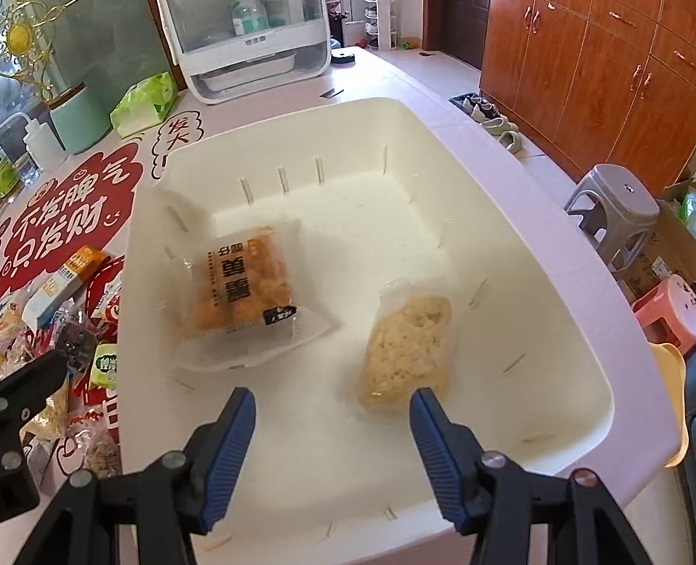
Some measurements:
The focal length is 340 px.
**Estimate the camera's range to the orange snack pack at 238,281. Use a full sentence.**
The image puts the orange snack pack at 238,281 at a depth of 0.221 m.

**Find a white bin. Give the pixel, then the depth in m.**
583,368, 0.142 m

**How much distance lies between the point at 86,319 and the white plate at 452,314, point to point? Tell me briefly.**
I don't see any white plate in this image.

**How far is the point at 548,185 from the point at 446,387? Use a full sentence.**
Taking depth into account, the point at 548,185 and the point at 446,387 are 1.633 m apart.

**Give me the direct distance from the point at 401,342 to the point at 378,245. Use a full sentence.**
The vector from the point at 401,342 to the point at 378,245 has a length of 0.107 m.

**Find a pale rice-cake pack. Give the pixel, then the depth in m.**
408,352, 0.202 m

